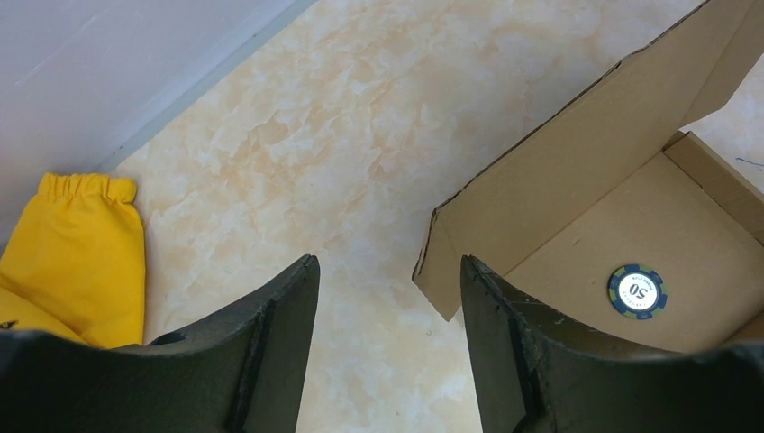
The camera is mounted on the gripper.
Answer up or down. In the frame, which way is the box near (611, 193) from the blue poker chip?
up

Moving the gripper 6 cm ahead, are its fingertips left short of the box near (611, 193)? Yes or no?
yes

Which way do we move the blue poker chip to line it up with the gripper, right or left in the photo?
left

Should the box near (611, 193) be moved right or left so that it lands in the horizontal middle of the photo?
left

